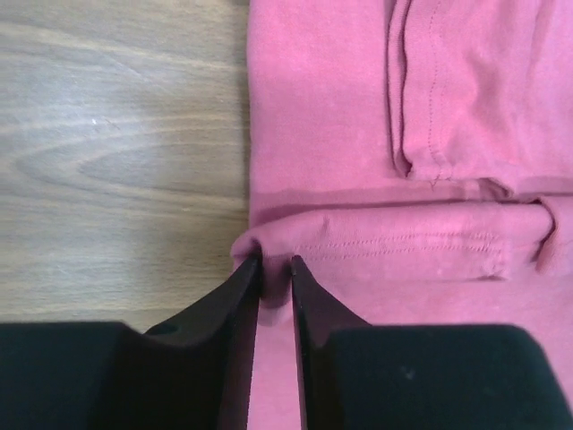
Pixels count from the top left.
Approach-axis distance from fingertips to the cloth at pixel (413, 124), please. Don't use digits.
fifty-seven millimetres
how far left or right do the fingers have to go to be in line with the cloth at pixel (413, 124)
Don't use digits.
sixty-four millimetres to the right
